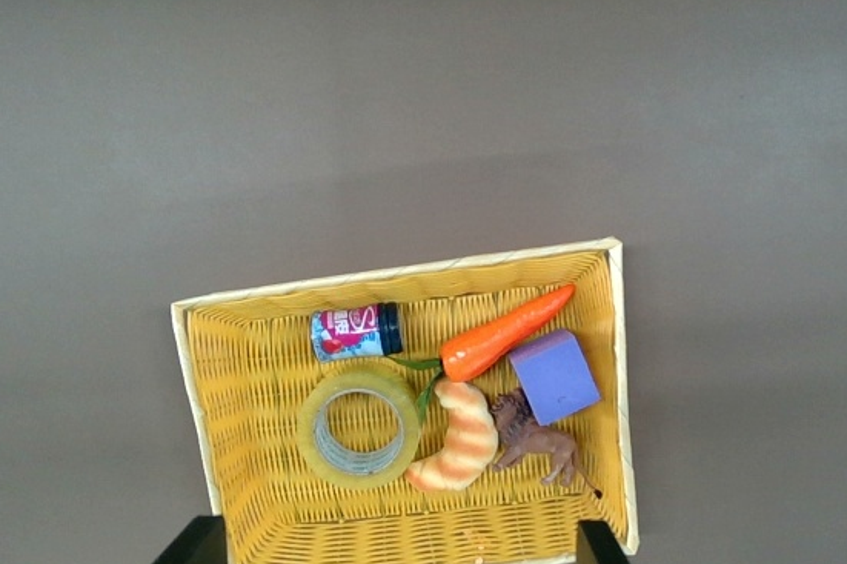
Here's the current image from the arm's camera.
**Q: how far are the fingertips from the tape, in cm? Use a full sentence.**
The tape lies roughly 41.0 centimeters from the fingertips.

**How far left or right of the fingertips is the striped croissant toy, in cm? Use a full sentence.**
The TCP must translate sideways to align with the striped croissant toy, by 3.5 centimeters to the right.

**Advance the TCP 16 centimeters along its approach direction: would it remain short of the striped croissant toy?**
yes

